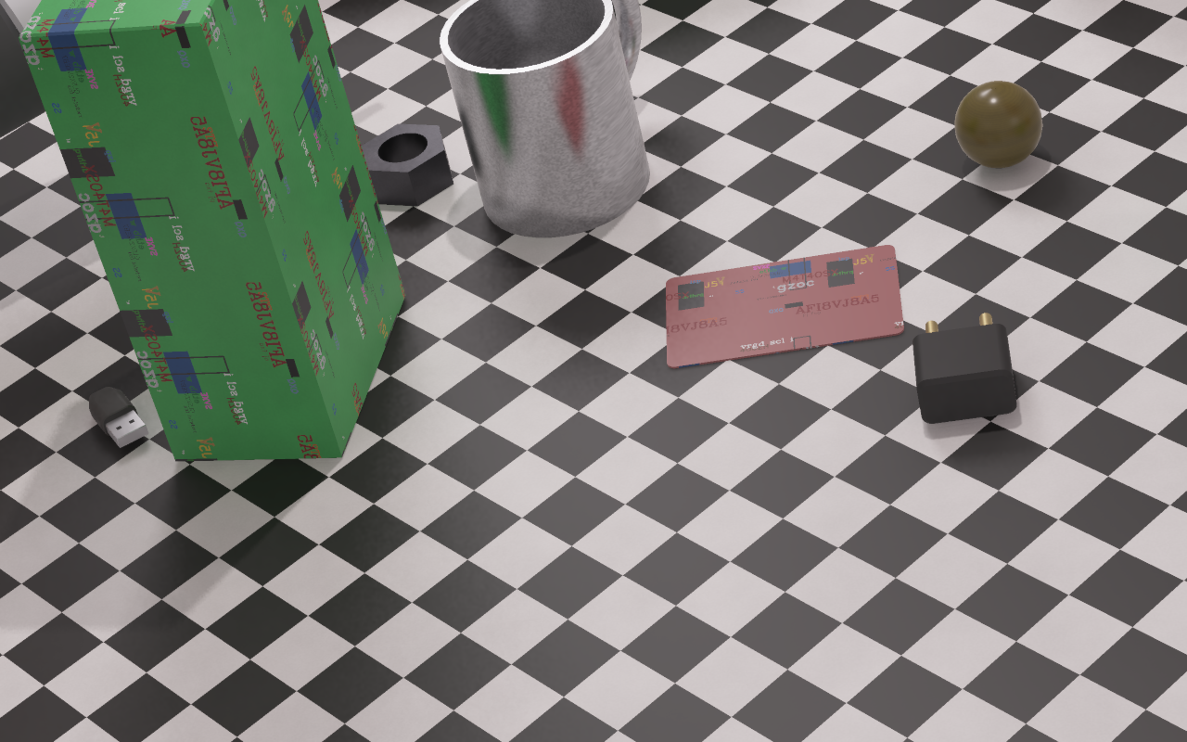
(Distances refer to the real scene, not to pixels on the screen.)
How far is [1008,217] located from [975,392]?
117 millimetres

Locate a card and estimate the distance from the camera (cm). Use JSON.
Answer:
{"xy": [783, 306], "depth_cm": 109.7}

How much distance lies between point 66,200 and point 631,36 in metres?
0.25

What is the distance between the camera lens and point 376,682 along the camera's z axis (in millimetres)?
984

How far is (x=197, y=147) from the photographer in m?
1.00

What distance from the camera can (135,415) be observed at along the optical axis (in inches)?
43.80

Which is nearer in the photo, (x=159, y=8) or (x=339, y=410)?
(x=159, y=8)

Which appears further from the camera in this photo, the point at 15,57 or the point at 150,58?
the point at 15,57

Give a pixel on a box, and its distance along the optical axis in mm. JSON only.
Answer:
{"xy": [225, 213], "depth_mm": 1016}

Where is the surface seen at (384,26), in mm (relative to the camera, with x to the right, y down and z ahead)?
(-91, -150, 1312)

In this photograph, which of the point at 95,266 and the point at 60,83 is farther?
the point at 95,266

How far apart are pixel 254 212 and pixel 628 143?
0.636ft

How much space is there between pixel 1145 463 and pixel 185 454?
34.6cm

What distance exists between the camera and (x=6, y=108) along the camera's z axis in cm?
115.4

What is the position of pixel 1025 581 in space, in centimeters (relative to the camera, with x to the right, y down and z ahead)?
(13.8, 6.7, 96.1)

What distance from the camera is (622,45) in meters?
1.20

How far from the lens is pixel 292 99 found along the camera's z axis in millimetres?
1043

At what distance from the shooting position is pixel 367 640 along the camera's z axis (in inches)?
39.40

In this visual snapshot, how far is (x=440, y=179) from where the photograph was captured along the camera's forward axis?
1.20 m
